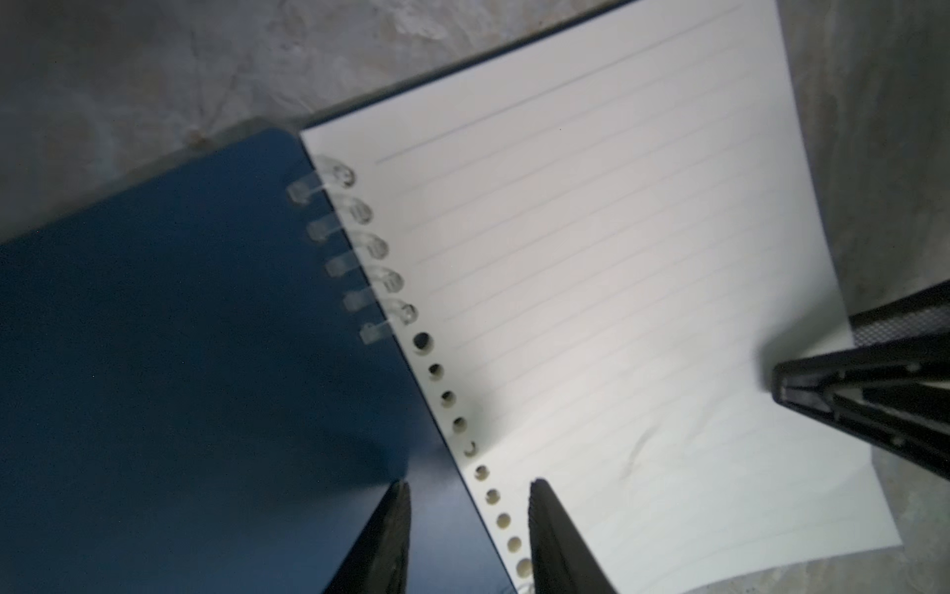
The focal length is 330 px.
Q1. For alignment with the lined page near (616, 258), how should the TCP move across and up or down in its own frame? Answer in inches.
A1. 2.0 inches right; 1.9 inches up.

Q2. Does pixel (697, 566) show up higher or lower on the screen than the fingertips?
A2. Lower.

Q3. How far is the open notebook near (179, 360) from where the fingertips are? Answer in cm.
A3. 8.9 centimeters.

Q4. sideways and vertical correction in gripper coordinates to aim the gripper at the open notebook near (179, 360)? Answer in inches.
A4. 3.2 inches left; 1.2 inches up.

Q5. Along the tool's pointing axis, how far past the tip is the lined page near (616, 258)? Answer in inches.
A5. 1.9 inches.

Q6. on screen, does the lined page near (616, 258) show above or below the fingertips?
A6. Above.

